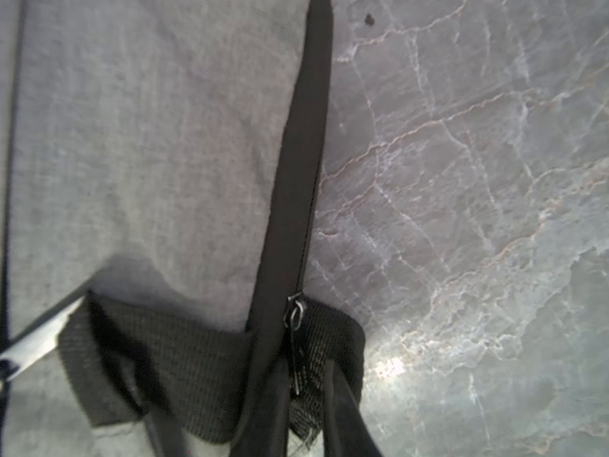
Input: camera to pixel (464, 397) distance pls
(Unit: centimeters)
Output: 10.9 cm.
Input: How far from the camera would you say the grey laptop bag near (127, 157) is? (Unit: centimeters)
Output: 7.3 cm.
Input: distance from camera to pixel (469, 357)? (Unit: centimeters)
Output: 10.7 cm.
